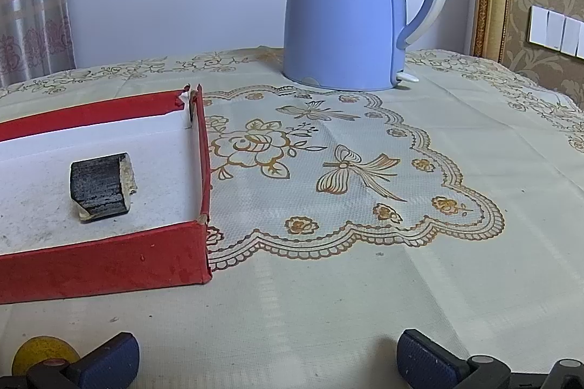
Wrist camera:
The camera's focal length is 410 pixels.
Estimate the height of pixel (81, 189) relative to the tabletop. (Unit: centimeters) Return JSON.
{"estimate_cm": 2.7}
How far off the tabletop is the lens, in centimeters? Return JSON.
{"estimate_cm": 13.1}
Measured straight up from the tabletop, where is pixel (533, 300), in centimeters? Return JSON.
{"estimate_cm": 0.0}
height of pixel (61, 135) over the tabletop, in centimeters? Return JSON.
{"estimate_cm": 1.6}
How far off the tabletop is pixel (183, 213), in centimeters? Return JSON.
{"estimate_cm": 0.0}
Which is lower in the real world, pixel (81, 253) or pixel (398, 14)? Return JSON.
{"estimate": "pixel (81, 253)"}
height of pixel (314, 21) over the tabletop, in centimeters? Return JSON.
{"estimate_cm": 7.3}
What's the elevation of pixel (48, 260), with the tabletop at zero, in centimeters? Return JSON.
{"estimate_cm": 2.8}
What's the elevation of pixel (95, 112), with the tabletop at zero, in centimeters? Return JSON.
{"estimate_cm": 3.0}
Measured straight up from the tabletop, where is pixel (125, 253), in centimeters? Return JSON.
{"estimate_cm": 2.5}
